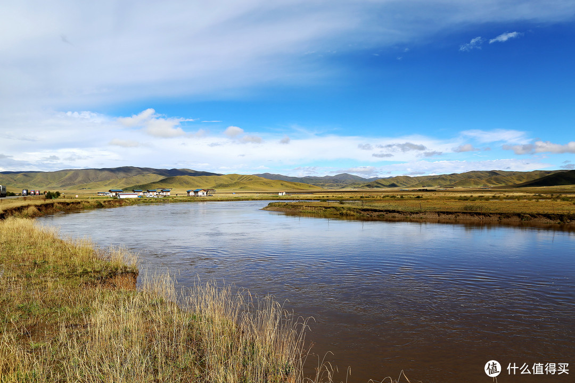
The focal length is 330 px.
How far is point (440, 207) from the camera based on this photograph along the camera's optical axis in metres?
49.2

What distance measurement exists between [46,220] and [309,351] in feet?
148

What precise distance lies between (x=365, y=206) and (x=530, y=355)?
4553 centimetres

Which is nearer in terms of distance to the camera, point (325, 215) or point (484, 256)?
point (484, 256)

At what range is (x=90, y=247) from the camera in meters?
17.4

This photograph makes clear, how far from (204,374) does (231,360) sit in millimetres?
536

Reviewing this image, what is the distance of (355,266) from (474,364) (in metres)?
9.22

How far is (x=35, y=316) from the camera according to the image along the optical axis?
27.9 feet

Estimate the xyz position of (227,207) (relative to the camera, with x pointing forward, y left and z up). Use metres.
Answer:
(74.81, 13.53, -3.52)

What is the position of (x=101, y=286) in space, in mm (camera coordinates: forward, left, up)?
(11469, 6387, -3280)

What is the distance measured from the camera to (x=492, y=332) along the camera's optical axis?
29.7ft

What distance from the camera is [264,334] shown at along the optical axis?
8.05m

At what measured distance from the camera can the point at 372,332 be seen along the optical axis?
356 inches

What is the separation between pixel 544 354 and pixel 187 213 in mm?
55024

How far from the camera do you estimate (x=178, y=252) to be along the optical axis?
67.6ft

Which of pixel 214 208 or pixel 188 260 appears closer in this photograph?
pixel 188 260

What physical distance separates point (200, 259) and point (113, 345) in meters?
11.7

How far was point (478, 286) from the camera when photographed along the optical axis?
13.3m

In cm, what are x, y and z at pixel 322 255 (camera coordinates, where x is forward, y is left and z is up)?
(1981, -207, -377)

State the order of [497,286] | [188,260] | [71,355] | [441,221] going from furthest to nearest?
[441,221] > [188,260] > [497,286] > [71,355]

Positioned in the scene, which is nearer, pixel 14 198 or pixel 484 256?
pixel 484 256

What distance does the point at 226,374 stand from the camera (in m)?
6.21

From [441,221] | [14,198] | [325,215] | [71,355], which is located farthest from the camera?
[14,198]
